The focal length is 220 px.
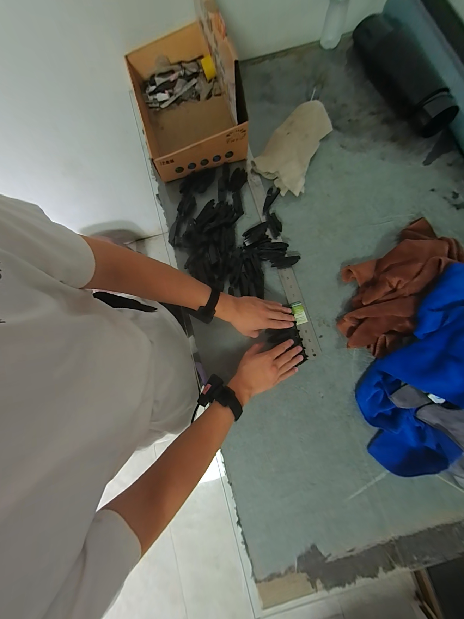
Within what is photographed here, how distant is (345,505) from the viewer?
19.63 inches

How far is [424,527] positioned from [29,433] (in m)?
0.783

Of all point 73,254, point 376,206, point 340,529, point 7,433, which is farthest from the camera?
point 376,206

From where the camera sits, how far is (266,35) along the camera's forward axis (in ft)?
2.655

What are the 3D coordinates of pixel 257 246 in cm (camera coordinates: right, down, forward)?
(7.2, -17.8, 61.5)

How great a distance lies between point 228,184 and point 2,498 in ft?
2.415

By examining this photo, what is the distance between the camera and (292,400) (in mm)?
547

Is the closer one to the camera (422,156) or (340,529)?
(340,529)

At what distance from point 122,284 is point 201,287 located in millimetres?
144

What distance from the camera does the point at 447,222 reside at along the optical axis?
0.648 m

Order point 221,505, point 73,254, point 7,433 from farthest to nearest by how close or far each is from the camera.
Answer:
point 221,505, point 73,254, point 7,433

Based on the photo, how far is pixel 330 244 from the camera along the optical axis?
62.9 centimetres

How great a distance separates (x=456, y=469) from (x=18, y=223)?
884mm

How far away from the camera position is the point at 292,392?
1.804ft

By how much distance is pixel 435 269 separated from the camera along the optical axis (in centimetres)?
49.2

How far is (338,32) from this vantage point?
2.615 ft

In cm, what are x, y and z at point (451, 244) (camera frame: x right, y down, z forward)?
(53.0, -15.8, 52.1)

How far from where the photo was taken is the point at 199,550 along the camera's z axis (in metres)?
1.258

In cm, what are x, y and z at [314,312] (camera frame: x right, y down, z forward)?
(22.3, 0.9, 58.6)

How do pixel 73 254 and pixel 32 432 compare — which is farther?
pixel 73 254

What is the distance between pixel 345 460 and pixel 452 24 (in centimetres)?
165.1

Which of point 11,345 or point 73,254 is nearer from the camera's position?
point 11,345

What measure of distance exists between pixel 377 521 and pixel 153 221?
174.9 cm
